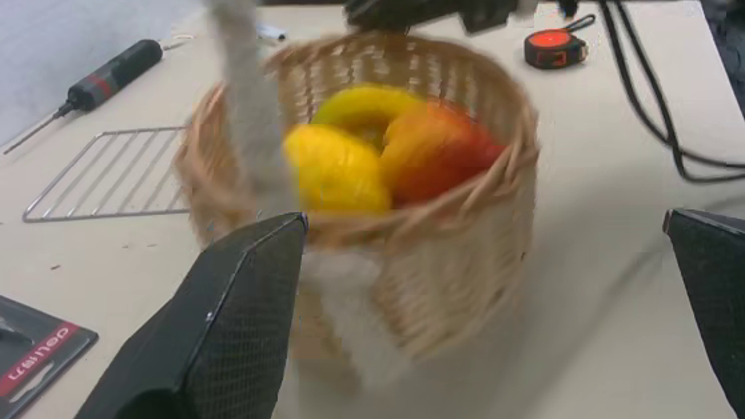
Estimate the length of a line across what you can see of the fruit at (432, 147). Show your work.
True size ≈ 6.1 cm
Edges: (382, 174), (478, 124)
Size in pixels = sqrt((478 - 382)^2 + (174 - 124)^2) = 108 px
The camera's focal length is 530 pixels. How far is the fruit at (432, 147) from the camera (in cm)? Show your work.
Distance from the camera = focal length * true size / size in pixels = 530 * 6.1 / 108 = 29.9 cm
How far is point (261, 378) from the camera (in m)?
0.074
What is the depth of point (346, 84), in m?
0.385
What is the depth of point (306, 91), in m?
0.377
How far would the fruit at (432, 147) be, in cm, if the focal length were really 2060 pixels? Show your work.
Distance from the camera = focal length * true size / size in pixels = 2060 * 6.1 / 108 = 116.4 cm
